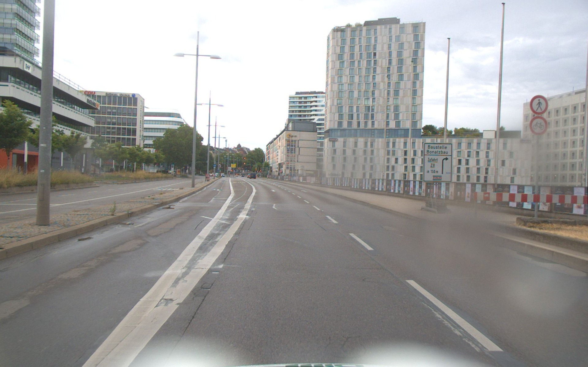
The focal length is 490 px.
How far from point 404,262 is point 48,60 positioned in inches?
392

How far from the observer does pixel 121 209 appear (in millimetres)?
17832

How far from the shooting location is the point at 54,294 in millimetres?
6145

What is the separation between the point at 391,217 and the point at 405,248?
25.8 ft

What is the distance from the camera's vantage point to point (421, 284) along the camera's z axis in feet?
23.1

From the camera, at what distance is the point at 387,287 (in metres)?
6.86

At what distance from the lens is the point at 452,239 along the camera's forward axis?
12.1 meters

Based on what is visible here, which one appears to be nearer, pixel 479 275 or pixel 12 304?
pixel 12 304

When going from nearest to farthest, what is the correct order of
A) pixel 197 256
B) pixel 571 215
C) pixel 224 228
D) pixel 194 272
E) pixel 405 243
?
pixel 194 272 < pixel 197 256 < pixel 405 243 < pixel 224 228 < pixel 571 215

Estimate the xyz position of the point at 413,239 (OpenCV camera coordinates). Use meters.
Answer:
(2.81, 1.37, 12.09)

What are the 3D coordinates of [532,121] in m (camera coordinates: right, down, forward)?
(7.16, -1.72, 15.14)

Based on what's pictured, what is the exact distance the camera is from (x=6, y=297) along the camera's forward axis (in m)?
5.97

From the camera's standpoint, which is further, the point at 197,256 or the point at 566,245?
the point at 566,245

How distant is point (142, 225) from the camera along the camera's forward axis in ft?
47.9

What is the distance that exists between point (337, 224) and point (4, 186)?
26.8 m

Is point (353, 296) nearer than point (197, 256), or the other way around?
point (353, 296)

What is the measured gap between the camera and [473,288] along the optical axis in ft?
22.3

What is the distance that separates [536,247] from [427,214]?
895 centimetres

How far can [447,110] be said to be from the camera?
28.2 meters

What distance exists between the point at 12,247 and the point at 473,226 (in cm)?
1110

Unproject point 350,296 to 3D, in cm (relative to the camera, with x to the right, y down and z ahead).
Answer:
(65, 139, 622)

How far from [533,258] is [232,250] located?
586 centimetres

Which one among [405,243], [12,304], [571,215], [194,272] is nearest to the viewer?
[12,304]
